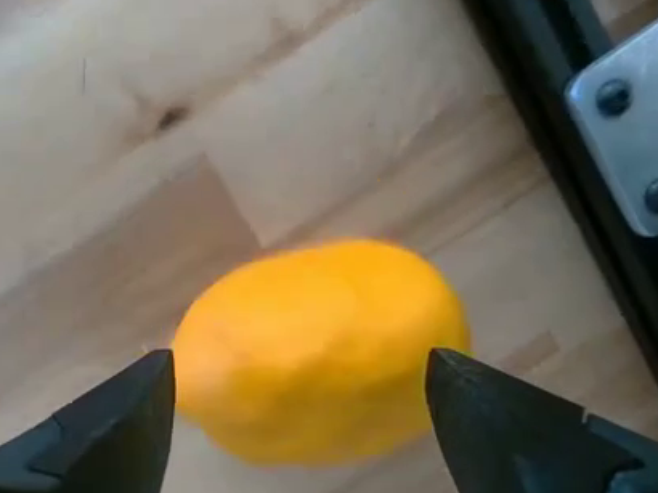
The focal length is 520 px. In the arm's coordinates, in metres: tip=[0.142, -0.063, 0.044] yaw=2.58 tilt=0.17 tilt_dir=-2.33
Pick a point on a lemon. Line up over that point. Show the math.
Lemon: at (320, 349)
Going straight down, the gripper lands at: (300, 340)
Error right in the image ≈ 0.005 m
Error up in the image ≈ -0.002 m
Image right, in the arm's axes = (cos(yaw), sin(yaw)) = (cos(2.58), sin(2.58)) = (-0.846, 0.533)
Image up, in the arm's axes = (-sin(yaw), cos(yaw)) = (-0.533, -0.846)
Move = error right * image right + error up * image up = 0.005 * (-0.846, 0.533) + (-0.002) * (-0.533, -0.846) = (-0.003, 0.004) m
Target = tip + move = (0.142, -0.063) + (-0.003, 0.004) = (0.139, -0.059) m
Length of the move = sqrt((-0.003)^2 + 0.004^2) = 0.005 m
Already lined up (within 0.02 m)? 0.005 < 0.02, so yes
